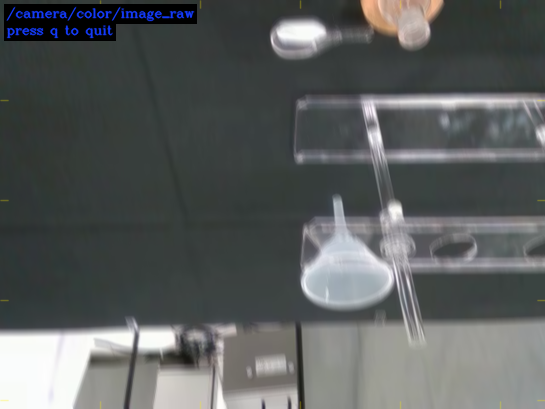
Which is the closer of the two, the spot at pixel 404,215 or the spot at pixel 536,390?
the spot at pixel 404,215
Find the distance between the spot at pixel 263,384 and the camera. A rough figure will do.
206cm
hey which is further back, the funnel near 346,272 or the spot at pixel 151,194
the spot at pixel 151,194
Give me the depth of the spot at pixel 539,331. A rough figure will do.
186cm
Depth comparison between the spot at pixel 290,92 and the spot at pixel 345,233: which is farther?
the spot at pixel 290,92
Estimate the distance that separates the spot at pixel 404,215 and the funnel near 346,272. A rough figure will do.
29cm
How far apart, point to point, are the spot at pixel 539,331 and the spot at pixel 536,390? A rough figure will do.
23cm
